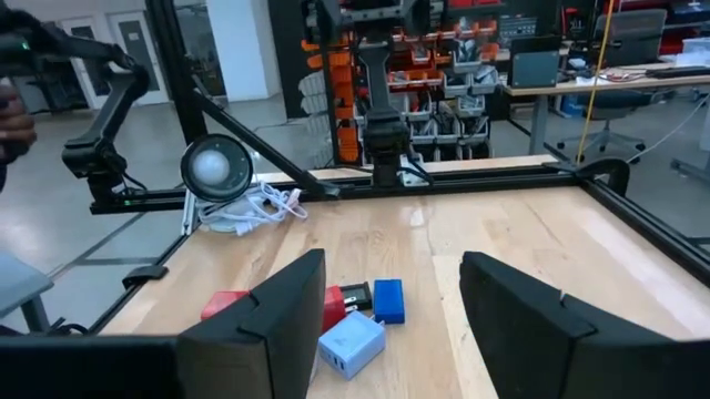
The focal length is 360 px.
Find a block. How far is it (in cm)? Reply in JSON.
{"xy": [351, 344], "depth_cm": 35.1}
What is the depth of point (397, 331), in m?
0.394
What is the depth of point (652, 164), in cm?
271.0
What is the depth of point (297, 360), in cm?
7.6
